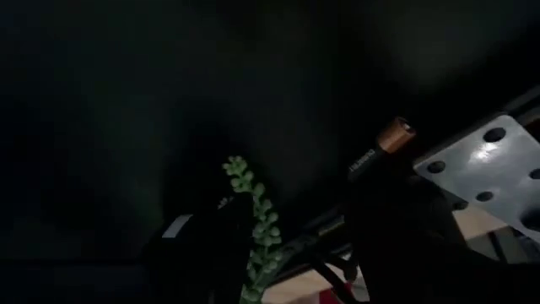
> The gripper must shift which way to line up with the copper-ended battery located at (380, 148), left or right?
right
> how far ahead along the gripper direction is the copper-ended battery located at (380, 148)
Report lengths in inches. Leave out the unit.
2.2
